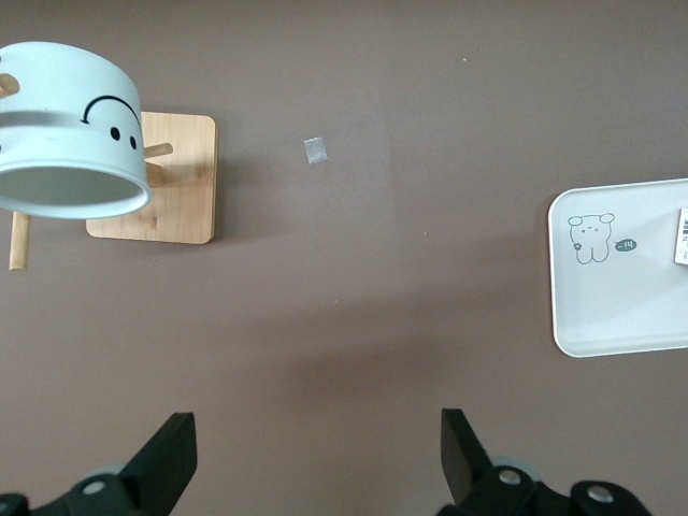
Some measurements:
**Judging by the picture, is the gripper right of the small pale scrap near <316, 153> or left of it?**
Right.

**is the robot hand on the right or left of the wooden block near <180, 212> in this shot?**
Right.

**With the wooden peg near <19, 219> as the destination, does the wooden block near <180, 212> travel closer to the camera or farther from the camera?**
Closer.

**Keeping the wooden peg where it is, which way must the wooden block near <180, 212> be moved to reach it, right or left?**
Left.

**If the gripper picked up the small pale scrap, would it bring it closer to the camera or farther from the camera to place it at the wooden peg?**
Closer.

